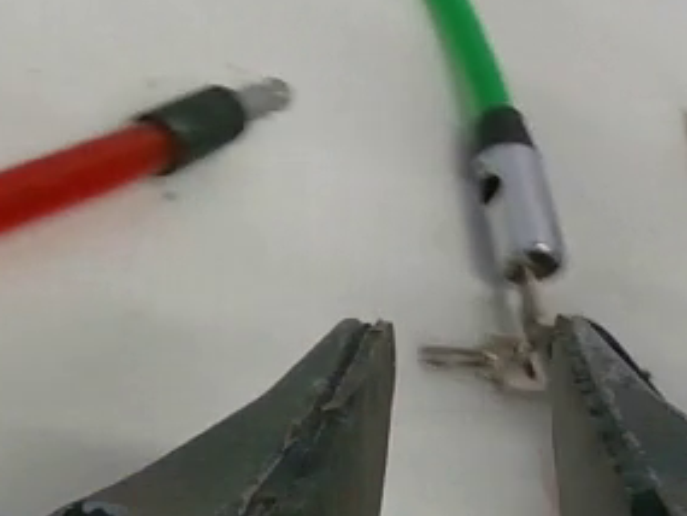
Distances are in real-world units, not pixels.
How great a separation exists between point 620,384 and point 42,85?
0.168 metres

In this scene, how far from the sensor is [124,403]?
0.663 feet

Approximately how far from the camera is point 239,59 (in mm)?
271

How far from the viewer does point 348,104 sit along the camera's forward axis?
0.286 meters

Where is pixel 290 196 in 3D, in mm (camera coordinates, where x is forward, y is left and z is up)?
(255, 13, 16)

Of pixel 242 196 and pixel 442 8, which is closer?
pixel 242 196

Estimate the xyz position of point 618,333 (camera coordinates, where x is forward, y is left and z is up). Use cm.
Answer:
(30.4, -9.1, -2.5)

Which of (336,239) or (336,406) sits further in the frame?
(336,239)

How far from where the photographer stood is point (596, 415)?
3.89 inches

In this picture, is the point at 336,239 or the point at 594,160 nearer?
the point at 336,239

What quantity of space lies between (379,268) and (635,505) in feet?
0.611

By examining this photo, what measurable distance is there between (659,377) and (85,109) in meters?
0.195

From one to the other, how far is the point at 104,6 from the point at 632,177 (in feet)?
0.676

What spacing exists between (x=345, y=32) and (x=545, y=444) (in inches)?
5.60

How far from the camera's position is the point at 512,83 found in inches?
13.51

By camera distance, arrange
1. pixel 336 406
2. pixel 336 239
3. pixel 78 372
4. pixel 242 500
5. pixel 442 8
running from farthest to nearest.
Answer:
pixel 442 8
pixel 336 239
pixel 78 372
pixel 336 406
pixel 242 500

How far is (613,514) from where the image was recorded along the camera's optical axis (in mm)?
77

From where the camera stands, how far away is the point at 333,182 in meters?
0.267

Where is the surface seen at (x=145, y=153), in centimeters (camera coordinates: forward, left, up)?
(21.9, 4.4, 2.4)

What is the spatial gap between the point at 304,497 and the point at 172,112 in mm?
159

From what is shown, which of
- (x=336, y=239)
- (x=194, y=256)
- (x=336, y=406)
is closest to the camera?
(x=336, y=406)

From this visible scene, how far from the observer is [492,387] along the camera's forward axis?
10.28 inches

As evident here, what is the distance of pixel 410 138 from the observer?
295mm
